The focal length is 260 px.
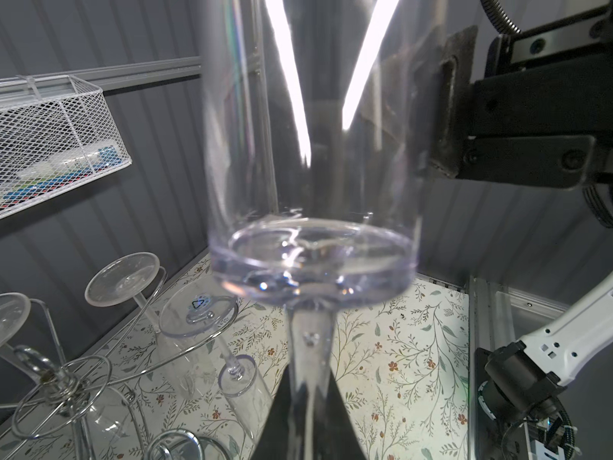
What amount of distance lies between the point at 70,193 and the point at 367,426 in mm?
660

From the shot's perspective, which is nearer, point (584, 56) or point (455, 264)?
point (584, 56)

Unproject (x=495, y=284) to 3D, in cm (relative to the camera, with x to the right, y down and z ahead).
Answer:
(49.7, 13.3, 67.8)

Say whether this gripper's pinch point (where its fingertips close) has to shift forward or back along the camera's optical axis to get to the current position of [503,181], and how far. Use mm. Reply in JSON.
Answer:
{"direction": "forward", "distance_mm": 31}

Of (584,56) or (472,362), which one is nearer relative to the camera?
(584,56)

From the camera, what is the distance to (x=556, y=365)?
0.35 m

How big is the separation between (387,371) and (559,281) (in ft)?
1.55

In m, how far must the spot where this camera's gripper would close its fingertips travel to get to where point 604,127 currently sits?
0.14

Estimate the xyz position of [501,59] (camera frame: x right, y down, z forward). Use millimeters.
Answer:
(98, -80, 130)

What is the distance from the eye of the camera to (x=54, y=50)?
405 millimetres

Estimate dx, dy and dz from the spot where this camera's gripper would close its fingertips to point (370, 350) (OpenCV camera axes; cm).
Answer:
(13.6, 18.7, 45.2)

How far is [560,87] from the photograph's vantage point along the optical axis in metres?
0.11

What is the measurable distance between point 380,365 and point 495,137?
49.3 centimetres

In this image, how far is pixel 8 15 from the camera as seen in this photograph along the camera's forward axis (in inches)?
14.00

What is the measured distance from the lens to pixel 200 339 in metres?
0.21

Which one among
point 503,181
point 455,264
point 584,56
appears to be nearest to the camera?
point 584,56

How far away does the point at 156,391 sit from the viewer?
48.7 cm

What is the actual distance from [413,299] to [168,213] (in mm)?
658

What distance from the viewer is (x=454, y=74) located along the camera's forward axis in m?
0.12

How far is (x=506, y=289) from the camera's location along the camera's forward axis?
2.181 ft

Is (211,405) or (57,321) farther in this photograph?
(57,321)

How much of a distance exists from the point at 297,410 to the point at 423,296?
0.65 metres

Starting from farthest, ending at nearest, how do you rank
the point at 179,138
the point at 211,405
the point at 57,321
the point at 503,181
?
the point at 179,138 → the point at 57,321 → the point at 211,405 → the point at 503,181

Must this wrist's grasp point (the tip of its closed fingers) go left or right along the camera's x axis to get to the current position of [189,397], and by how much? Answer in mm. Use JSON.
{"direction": "left", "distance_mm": 217}

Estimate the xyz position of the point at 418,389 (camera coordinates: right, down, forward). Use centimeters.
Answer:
(21.1, 28.2, 48.6)

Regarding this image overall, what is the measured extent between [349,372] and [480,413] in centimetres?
23.1

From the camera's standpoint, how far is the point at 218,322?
22.5 centimetres
